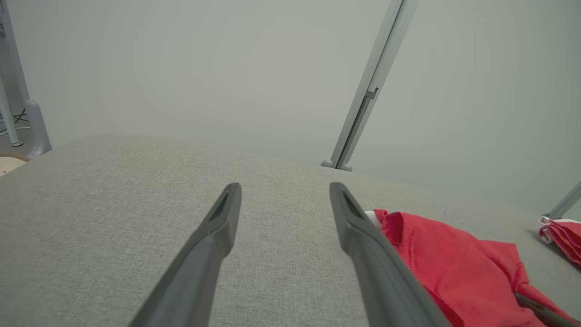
What's the length of the vector from the garment near (454, 267) to the spot at pixel (135, 144)? [m] No need to be exact.
approximately 0.45 meters
What depth does the camera see the garment near (454, 267) at? [m] No need to be exact.
approximately 0.20 meters
Does the spot at pixel (416, 240) or the spot at pixel (371, 307) sit farther from the camera?
the spot at pixel (416, 240)
I need to know which of the spot at pixel (361, 271) and the spot at pixel (208, 155) is farther from the camera.
the spot at pixel (208, 155)
The spot at pixel (135, 144) further away than the spot at pixel (490, 299)? (Y/N)
Y
the depth at the spot at pixel (530, 248)? [m] No need to be exact.
approximately 0.35 meters
What is the true 3D distance from the spot at pixel (371, 307) to the spot at pixel (490, 299)? [m] No need to be exact.
approximately 0.20 meters
